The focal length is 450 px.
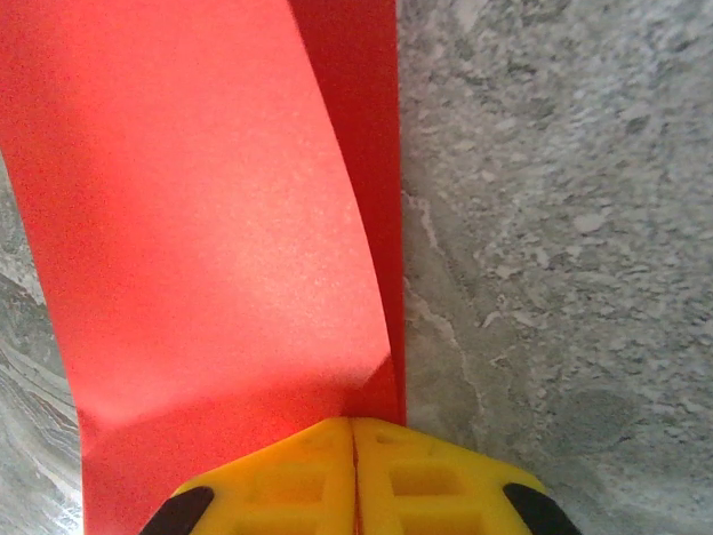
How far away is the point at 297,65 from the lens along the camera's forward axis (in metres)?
0.07

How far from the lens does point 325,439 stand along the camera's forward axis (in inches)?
3.12

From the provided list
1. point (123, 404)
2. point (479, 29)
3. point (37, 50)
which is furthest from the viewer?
point (123, 404)

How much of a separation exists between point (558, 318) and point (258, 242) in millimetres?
53

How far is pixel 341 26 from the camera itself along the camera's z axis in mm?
66

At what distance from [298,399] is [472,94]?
2.62 inches

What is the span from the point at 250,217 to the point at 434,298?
0.04m

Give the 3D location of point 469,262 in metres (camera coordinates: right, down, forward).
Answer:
(0.018, -0.001, 0.071)

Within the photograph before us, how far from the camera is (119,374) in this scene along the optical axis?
0.12 m

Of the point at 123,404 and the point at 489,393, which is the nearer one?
the point at 489,393

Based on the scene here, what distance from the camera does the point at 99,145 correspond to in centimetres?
9.2

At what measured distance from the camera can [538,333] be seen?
2.79 inches

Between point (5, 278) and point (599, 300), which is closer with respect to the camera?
point (599, 300)

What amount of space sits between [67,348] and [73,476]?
56 mm

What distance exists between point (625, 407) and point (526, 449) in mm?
18

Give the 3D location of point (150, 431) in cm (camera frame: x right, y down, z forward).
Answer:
(-5.5, 4.3, 11.7)

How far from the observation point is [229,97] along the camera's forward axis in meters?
0.08

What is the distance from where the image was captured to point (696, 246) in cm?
5.9

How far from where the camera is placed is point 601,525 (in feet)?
0.25

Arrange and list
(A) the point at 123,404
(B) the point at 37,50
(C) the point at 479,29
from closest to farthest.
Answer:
(C) the point at 479,29, (B) the point at 37,50, (A) the point at 123,404

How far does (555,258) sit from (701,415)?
0.03 metres

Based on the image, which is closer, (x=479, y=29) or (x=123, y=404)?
(x=479, y=29)

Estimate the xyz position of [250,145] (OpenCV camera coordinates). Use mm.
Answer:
(-19, -21, 78)
